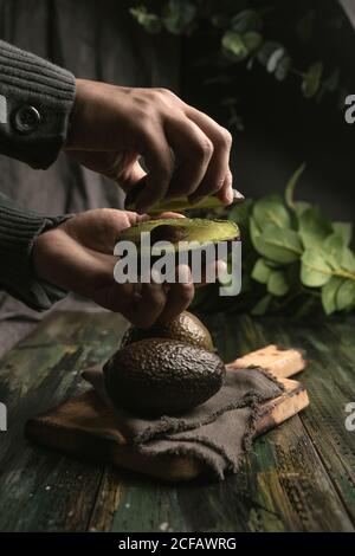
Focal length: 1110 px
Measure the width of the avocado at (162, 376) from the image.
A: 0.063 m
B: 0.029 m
A
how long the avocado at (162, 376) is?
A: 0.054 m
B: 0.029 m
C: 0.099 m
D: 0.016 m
C
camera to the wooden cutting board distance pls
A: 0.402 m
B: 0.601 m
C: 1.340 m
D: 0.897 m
D
